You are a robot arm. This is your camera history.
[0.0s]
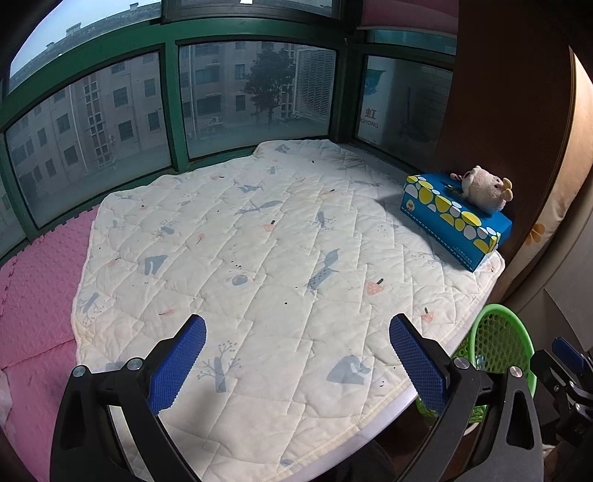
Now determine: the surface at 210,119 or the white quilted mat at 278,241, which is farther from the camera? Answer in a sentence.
The surface at 210,119 is the more distant one.
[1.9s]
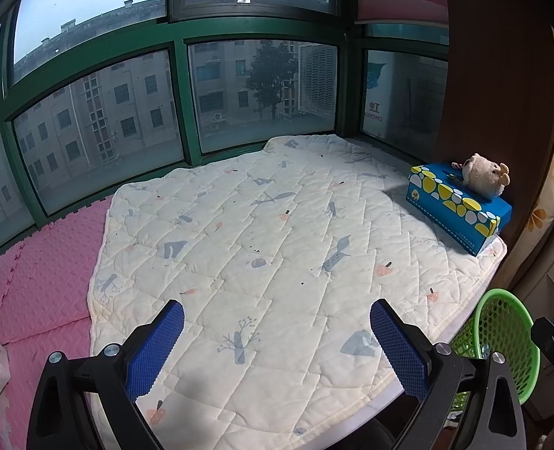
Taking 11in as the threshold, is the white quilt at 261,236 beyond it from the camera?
yes
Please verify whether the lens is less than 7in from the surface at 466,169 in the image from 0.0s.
no
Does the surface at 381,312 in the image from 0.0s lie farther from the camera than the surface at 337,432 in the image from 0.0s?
yes
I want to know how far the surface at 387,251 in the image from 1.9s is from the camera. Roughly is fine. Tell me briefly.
14in or so.
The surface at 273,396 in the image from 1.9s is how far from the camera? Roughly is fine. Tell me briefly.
8in.
